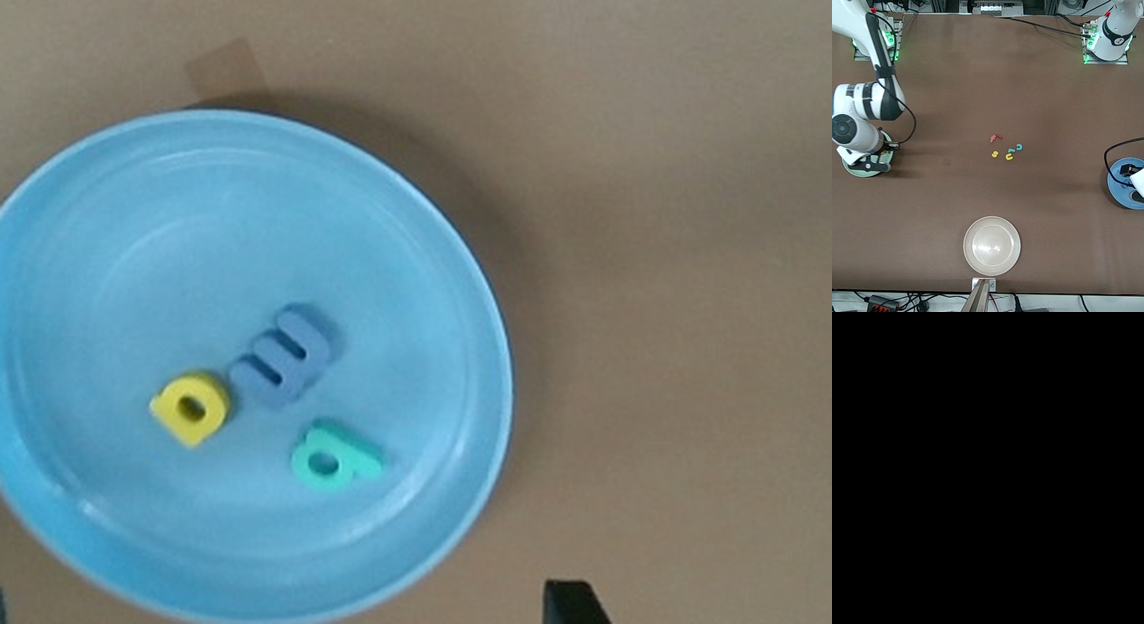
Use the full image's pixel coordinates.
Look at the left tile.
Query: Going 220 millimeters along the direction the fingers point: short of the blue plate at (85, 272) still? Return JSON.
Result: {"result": false}
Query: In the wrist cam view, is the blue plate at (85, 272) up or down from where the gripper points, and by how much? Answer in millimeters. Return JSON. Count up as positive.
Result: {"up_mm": 43}
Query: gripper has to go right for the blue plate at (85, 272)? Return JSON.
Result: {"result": false}
